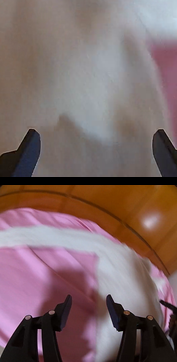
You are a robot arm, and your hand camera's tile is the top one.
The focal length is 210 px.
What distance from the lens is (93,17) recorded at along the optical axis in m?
0.21

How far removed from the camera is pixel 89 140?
16.8 centimetres

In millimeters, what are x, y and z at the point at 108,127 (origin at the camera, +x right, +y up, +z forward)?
(17, -33, 169)

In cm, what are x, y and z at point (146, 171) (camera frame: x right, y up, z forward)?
(4.6, -6.6, 14.9)

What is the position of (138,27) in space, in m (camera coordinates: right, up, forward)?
(0.052, 0.063, 0.203)

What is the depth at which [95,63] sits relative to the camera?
194mm

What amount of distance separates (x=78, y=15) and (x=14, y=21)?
0.09 metres

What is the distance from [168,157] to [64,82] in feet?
0.42

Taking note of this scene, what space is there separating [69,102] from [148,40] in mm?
100

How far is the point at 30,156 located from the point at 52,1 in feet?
0.65

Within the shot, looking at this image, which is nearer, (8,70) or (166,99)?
(166,99)

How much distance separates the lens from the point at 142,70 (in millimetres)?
185

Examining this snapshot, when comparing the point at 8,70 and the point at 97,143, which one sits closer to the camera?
the point at 97,143

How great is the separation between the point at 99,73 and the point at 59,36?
65mm

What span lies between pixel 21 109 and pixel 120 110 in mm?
94

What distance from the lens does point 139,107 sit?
0.17 meters

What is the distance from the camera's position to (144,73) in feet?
0.60

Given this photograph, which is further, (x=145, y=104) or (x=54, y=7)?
(x=54, y=7)

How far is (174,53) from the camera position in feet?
0.63

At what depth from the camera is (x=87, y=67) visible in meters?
0.20

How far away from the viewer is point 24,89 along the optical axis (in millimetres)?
202
